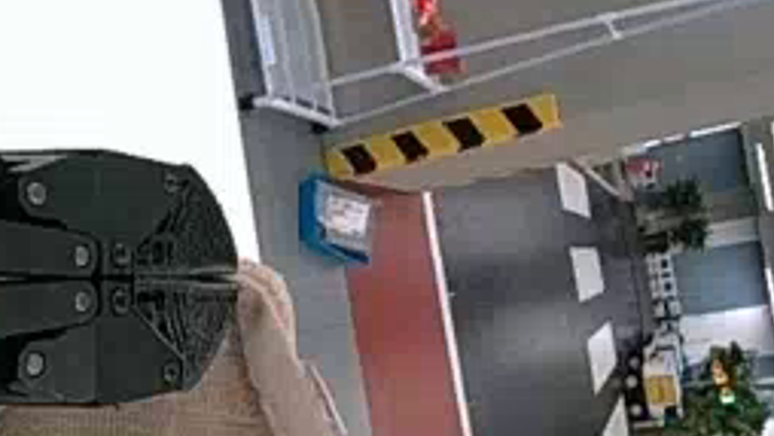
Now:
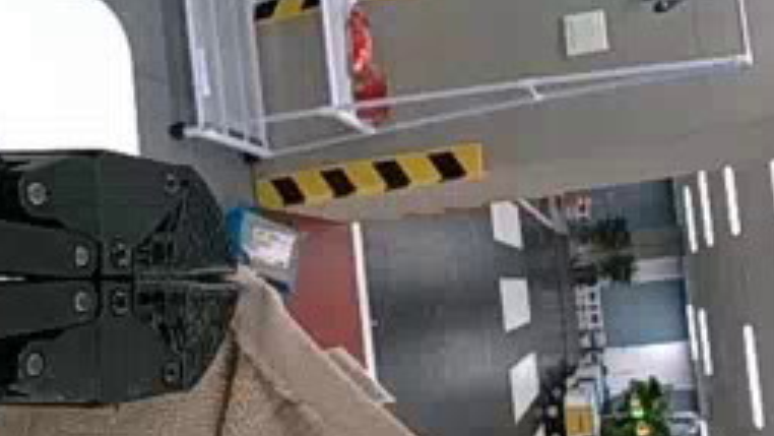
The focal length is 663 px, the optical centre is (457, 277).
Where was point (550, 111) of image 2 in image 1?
[631, 49]
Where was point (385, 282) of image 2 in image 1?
[458, 251]
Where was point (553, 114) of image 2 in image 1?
[634, 52]
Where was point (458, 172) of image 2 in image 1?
[534, 124]
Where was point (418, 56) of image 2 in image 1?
[485, 6]
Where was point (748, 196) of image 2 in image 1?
out of view
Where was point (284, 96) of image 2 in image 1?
[350, 58]
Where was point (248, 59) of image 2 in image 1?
[311, 26]
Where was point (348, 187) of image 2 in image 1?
[421, 150]
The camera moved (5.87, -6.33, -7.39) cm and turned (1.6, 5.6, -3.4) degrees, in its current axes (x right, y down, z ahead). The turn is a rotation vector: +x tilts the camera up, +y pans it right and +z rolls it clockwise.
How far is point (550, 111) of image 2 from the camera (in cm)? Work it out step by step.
Same point in image 1: (631, 49)
Lens distortion: small
Without the rotation = (631, 49) rotated by (-1.6, -5.6, 3.4) degrees = (574, 83)
Parallax in y = 83 - 111 = -28 px
Pixels from centre = 83 - 277 = -194 px
Depth = (focal length * move down - pixels from centre * move ahead) / parallax = (663 * (-6.33) - (-194) * (-7.39)) / (-28) = (-4196.79 - 1433.66) / (-28) = -5630.45 / (-28) = 201.1 cm
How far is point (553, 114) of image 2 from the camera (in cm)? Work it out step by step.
Same point in image 1: (634, 52)
Lens distortion: small
Without the rotation = (634, 52) rotated by (-1.6, -5.6, 3.4) degrees = (577, 86)
Parallax in y = 86 - 114 = -28 px
Pixels from centre = 86 - 277 = -191 px
Depth = (focal length * move down - pixels from centre * move ahead) / parallax = (663 * (-6.33) - (-191) * (-7.39)) / (-28) = (-4196.79 - 1411.49) / (-28) = -5608.28 / (-28) = 200.3 cm
